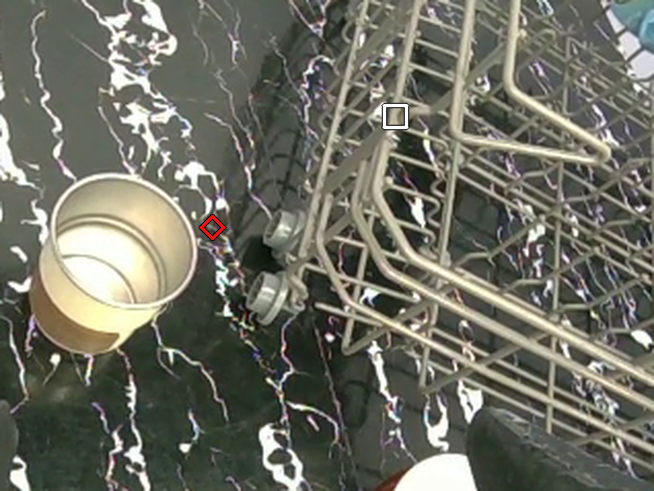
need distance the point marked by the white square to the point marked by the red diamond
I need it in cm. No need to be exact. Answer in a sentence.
Going straight from the point marked by the white square to the point marked by the red diamond covers 17 centimeters.
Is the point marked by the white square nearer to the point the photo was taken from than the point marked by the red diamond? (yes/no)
yes
